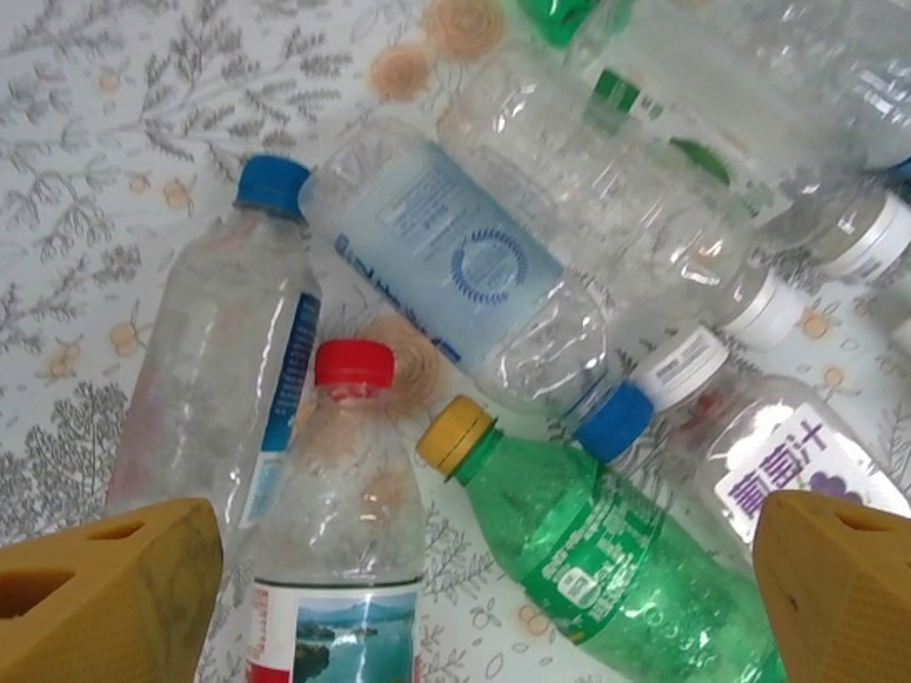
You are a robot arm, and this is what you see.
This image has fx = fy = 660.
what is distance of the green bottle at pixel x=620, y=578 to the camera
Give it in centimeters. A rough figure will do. 22 cm
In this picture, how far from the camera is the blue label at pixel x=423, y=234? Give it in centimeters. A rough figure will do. 25 cm
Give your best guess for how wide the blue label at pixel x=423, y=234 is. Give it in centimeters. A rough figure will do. 8 cm
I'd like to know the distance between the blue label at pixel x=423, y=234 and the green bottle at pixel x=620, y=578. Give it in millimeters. 141 mm
